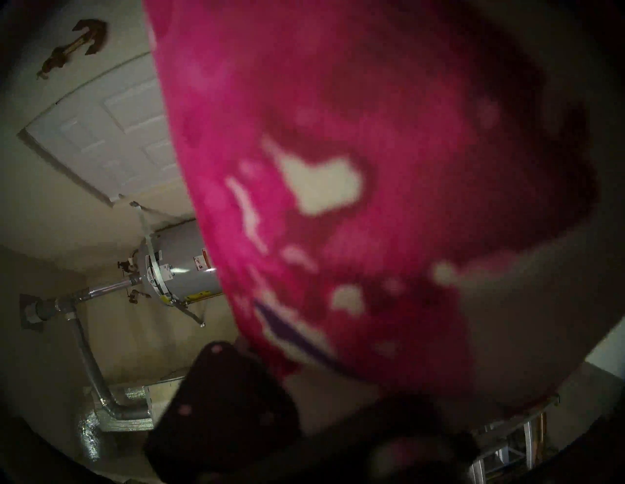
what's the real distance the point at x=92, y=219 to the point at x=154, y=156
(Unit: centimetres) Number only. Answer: 77.1
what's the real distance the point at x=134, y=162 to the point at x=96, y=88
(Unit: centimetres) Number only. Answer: 51.7
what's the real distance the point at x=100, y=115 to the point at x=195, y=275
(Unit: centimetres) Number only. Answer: 113.0
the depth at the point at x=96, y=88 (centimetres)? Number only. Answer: 75.1
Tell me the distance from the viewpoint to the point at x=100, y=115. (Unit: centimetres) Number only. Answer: 88.0
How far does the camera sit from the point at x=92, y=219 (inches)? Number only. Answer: 57.2
